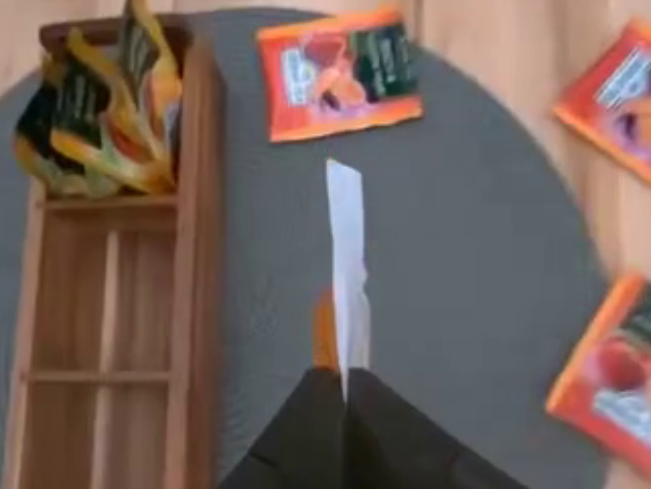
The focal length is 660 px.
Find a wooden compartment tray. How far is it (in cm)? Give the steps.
Pixel: (110, 427)
Endpoints: (22, 271), (217, 281)
Span in pixels = √((217 - 22)² + (281 - 271)²) = 195 px
Physical span ≈ 8.7 cm
Distance = focal length · physical span / span in pixels = 660 · 8.7 / 195 = 29.4 cm
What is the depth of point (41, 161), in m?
0.275
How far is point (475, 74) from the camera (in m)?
0.332
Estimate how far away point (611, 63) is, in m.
0.319
